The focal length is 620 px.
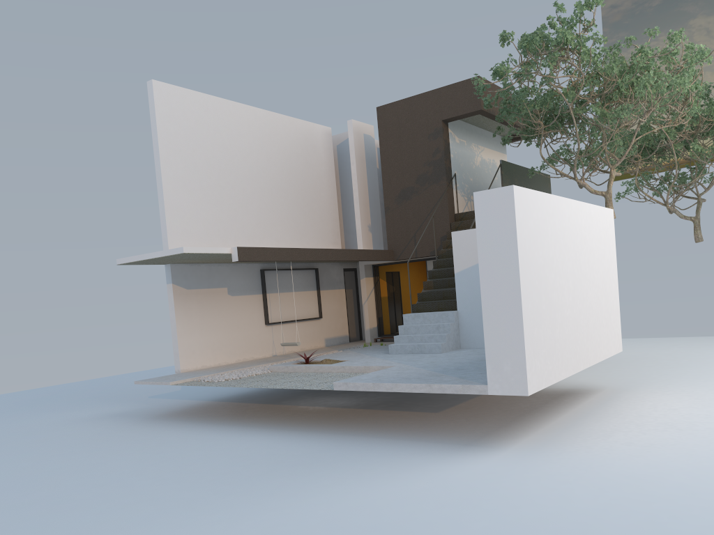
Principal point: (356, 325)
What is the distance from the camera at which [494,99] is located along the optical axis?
551 inches

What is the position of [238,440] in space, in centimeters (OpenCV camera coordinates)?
(-171, 165, 883)

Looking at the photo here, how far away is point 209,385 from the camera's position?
33.8 feet

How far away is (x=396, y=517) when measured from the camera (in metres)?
5.26

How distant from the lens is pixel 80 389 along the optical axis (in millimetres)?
17027

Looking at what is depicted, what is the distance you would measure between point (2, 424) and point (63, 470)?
523cm

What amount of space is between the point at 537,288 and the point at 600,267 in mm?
2714

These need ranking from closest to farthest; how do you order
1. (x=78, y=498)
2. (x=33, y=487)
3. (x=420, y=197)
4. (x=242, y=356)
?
(x=78, y=498) < (x=33, y=487) < (x=242, y=356) < (x=420, y=197)

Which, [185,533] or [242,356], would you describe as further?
[242,356]

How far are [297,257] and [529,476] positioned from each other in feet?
24.4

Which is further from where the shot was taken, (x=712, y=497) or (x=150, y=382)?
(x=150, y=382)

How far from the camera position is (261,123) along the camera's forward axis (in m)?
14.4

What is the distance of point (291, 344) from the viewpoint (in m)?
12.7

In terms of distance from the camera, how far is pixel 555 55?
32.0 ft

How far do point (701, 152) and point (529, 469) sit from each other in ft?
43.6

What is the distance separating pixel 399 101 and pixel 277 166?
10.8 feet

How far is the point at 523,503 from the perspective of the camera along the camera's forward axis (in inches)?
211

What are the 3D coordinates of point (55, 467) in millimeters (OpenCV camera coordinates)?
(-3995, 1876, 8155)

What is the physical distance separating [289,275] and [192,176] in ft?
11.1

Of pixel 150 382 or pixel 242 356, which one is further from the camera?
pixel 242 356

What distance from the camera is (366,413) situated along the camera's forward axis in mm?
10077

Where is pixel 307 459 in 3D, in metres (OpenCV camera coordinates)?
(-0.60, 1.62, 7.45)

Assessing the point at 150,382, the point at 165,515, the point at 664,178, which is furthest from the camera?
the point at 664,178
